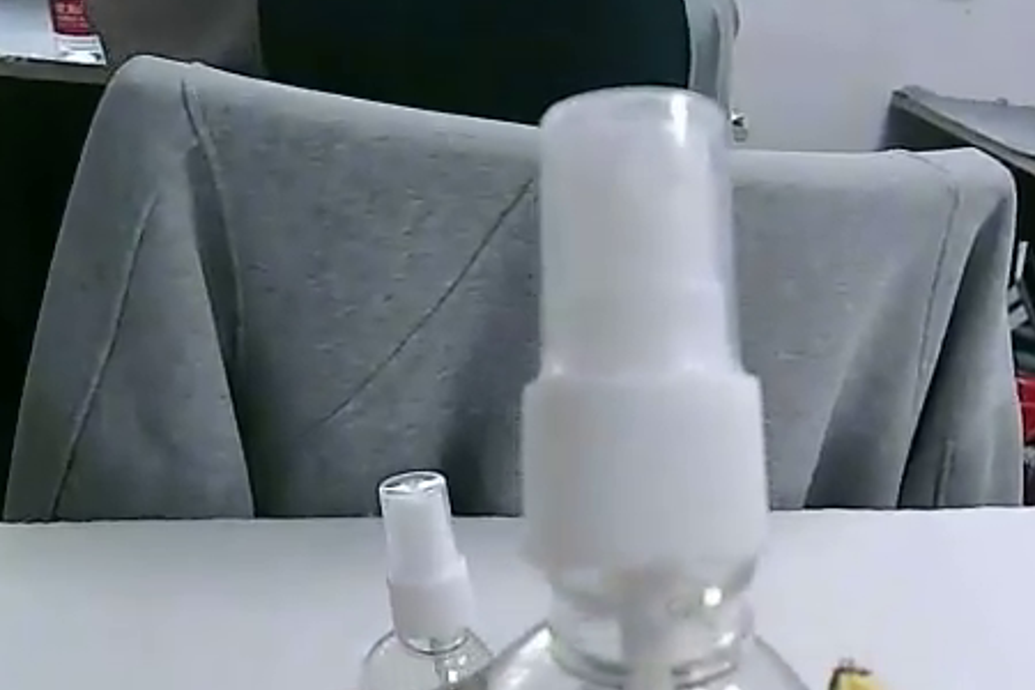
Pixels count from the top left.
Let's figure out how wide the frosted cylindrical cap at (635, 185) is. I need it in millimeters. About 18 mm.
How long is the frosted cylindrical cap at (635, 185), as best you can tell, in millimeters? 26 mm.
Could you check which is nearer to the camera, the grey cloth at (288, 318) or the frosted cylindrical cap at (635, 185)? The nearer one is the frosted cylindrical cap.
